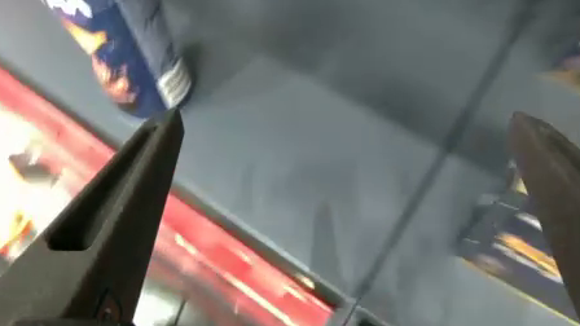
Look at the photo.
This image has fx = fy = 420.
farther from camera: the point at (530, 57) than the point at (278, 214)?
=> Yes
i need the depth for the point at (96, 96)
Answer in m. No need to be exact.
=> 0.35 m
Could you estimate how far the point at (363, 7) is from the camera? Answer in m. No need to be exact.
=> 0.39 m
Estimate the distance that separates the point at (460, 192) and the point at (363, 7). Answer in m. No need to be exact.
=> 0.20 m
The point at (212, 5) and the point at (320, 305): distance? Answer in m. No need to be exact.
=> 0.28 m
Compute the depth of the point at (212, 5) in camera coordinates. Answer in m. No need to be exact.
=> 0.39 m
